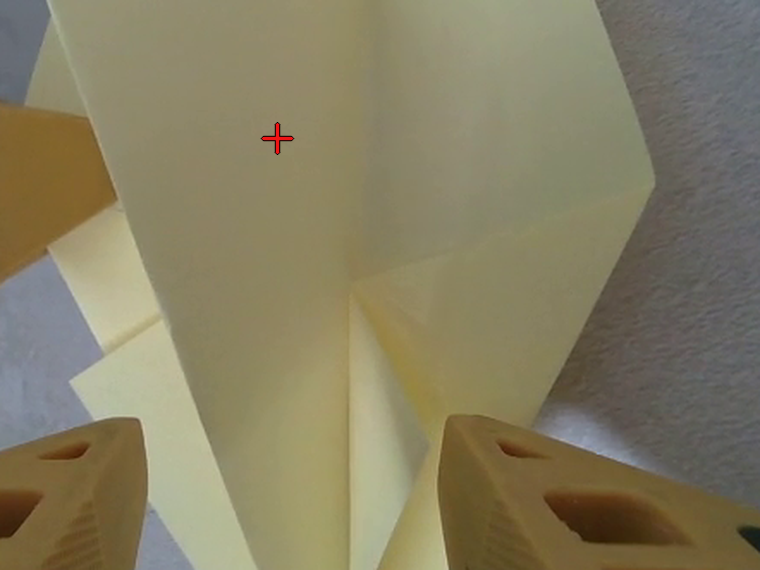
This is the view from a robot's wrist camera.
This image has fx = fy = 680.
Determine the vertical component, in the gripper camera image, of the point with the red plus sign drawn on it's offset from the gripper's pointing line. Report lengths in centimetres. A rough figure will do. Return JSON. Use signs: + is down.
{"down_cm": -3}

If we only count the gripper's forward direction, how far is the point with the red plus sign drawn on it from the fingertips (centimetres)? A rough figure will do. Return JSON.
{"answer_cm": 4}

